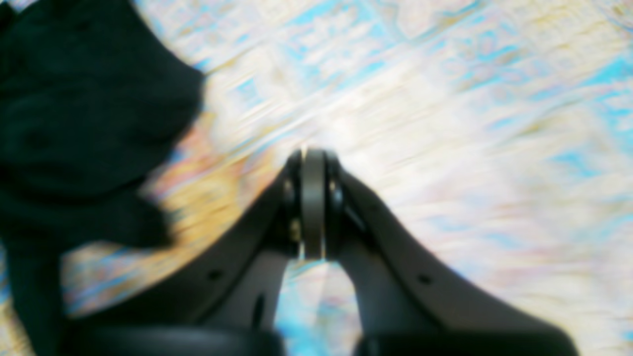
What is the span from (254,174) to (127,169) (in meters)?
0.102

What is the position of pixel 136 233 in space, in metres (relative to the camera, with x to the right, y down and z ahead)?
(-0.139, 0.042, 0.208)

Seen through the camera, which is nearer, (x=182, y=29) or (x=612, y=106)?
(x=612, y=106)

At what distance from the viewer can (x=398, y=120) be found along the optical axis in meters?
0.204

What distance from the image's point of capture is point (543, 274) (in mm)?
171

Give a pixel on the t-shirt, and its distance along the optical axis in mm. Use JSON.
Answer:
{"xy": [84, 110], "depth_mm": 228}

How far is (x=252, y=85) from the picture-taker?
0.221 meters

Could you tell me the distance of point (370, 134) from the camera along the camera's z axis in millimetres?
204

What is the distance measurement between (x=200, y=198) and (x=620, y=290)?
287 mm

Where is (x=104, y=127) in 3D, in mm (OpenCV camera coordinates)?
(-174, -42, 221)

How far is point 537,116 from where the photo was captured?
0.634 feet

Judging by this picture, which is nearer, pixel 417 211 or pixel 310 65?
pixel 417 211

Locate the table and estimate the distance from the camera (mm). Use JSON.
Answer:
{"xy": [445, 99], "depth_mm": 203}

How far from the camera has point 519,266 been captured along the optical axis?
0.174m

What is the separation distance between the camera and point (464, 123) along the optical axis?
19.8 centimetres

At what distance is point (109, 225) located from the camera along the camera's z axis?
21.0 cm

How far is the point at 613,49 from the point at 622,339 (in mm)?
202
